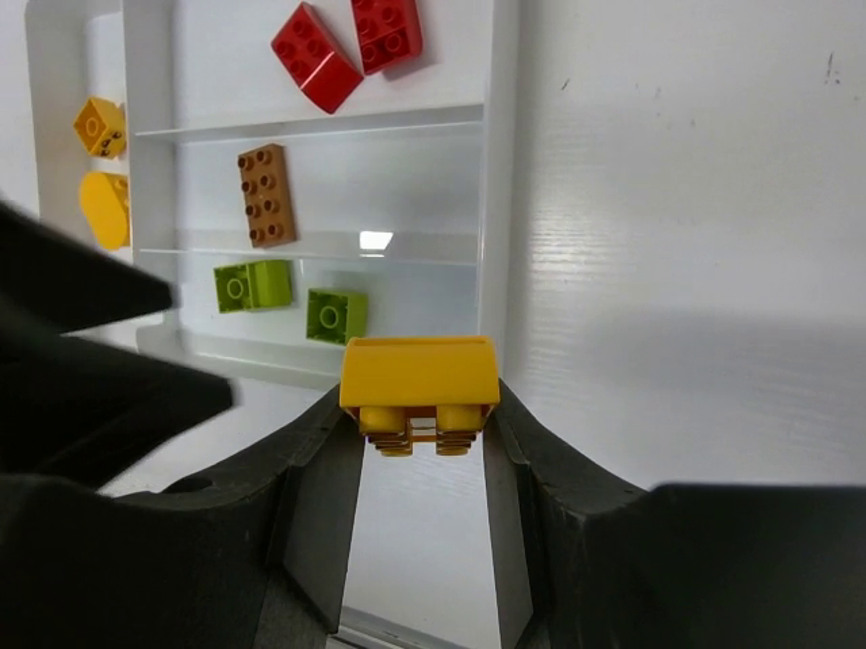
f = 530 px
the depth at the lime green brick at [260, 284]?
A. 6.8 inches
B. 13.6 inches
B
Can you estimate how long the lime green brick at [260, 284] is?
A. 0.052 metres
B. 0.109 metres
A
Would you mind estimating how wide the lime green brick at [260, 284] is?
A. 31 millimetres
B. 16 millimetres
A
